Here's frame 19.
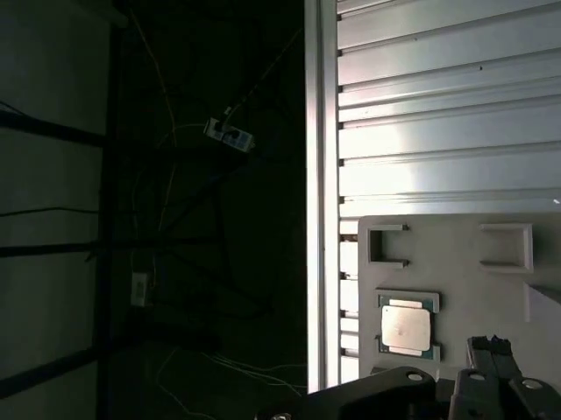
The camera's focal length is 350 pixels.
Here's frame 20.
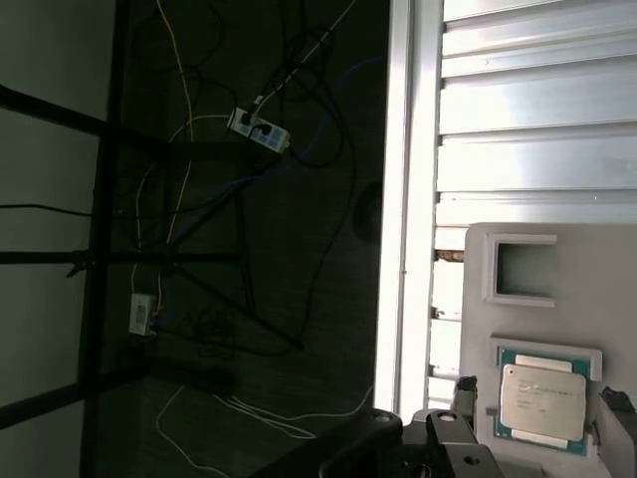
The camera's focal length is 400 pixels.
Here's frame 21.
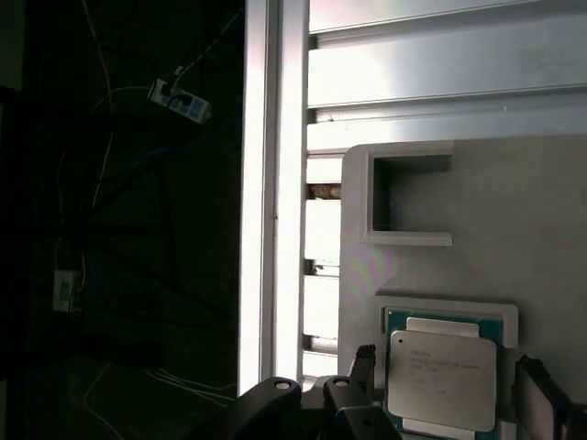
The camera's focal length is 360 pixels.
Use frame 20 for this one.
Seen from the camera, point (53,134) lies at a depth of 4 feet.
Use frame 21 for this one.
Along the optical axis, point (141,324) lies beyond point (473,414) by 3 feet.
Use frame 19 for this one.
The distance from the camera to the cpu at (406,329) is 1 foot.
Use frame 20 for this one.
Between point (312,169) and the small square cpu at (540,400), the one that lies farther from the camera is point (312,169).
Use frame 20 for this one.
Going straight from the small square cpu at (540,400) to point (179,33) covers 5 feet.
